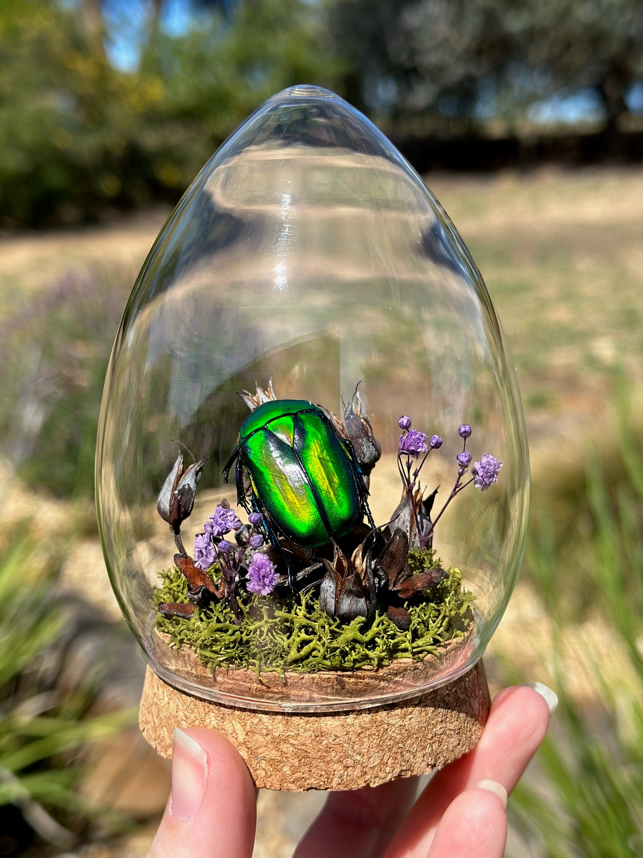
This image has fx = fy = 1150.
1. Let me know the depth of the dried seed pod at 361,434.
Looking through the camera, the dried seed pod at 361,434 is about 21.3 centimeters away.
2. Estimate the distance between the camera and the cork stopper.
The distance from the camera to the cork stopper is 19.5 centimeters.
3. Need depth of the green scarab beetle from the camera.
The distance from the camera to the green scarab beetle is 19.5 centimeters.
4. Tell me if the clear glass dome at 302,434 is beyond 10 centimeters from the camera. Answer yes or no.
yes
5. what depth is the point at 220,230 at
The z-distance from the camera to the point at 220,230 is 20.9 centimeters.
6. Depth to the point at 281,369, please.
From the viewpoint of this photo, the point at 281,369 is 21.4 centimeters away.
